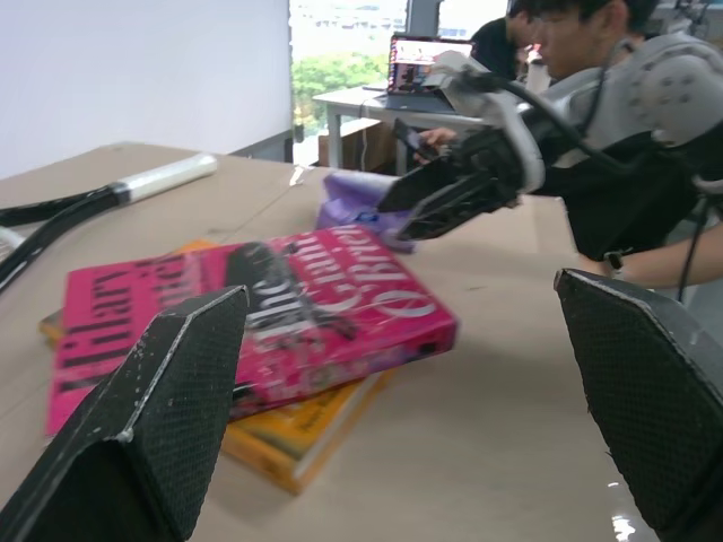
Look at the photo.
**Which is closer: the surface at (560, 68), the surface at (134, 322)?
A) the surface at (134, 322) B) the surface at (560, 68)**
A

**Which is closer: the surface at (331, 312), the surface at (292, 262)?
A) the surface at (292, 262) B) the surface at (331, 312)**
B

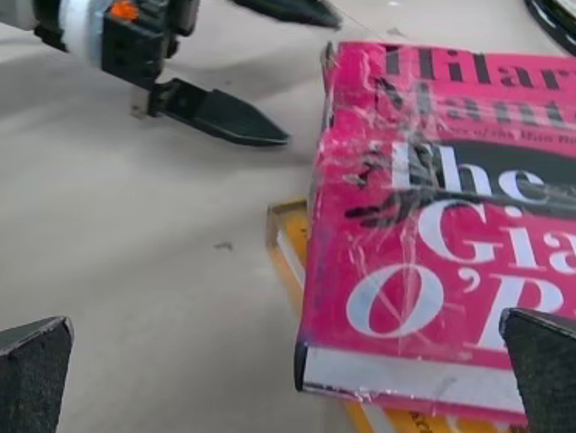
**Which is closer: the surface at (406, 396), the surface at (513, 246)?
A) the surface at (513, 246) B) the surface at (406, 396)**
B

**Which is closer: the surface at (457, 75), the surface at (136, 323)?
A) the surface at (457, 75) B) the surface at (136, 323)**
B

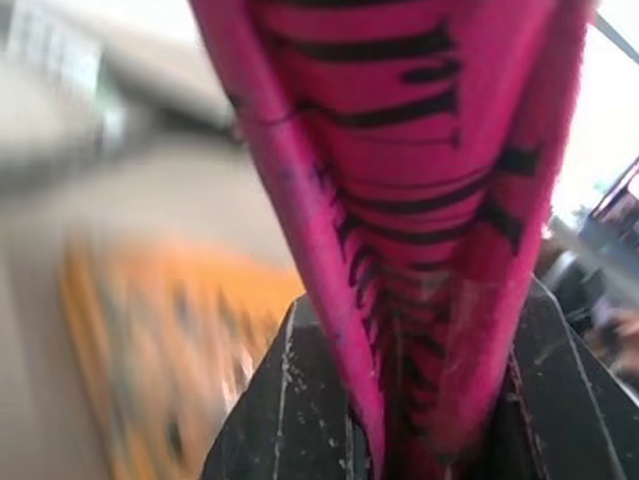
**Which is closer: the surface at (380, 450), the surface at (18, 251)?
A) the surface at (18, 251) B) the surface at (380, 450)**
B

**Which is closer: the surface at (134, 288), the surface at (77, 447)?
A) the surface at (134, 288) B) the surface at (77, 447)**
B

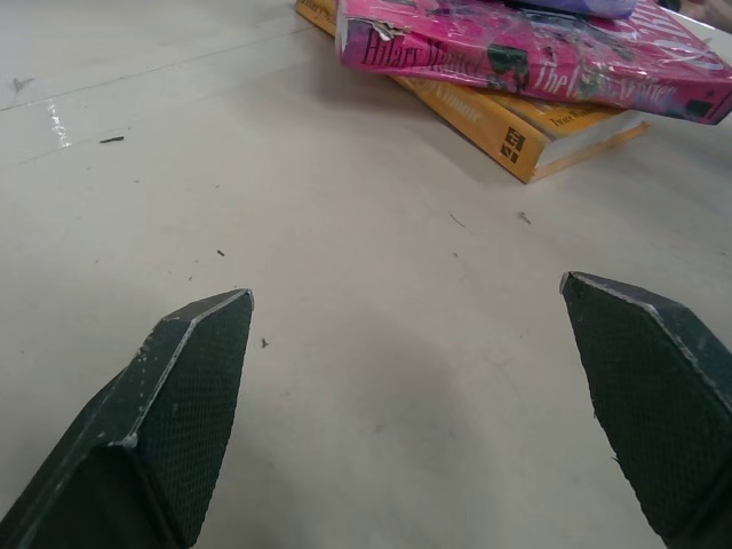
**Which is closer: the surface at (349, 156), the surface at (646, 443)?
A) the surface at (349, 156) B) the surface at (646, 443)**
B

**Which is closer: the surface at (422, 262), the surface at (413, 172)?
A) the surface at (422, 262) B) the surface at (413, 172)**
A

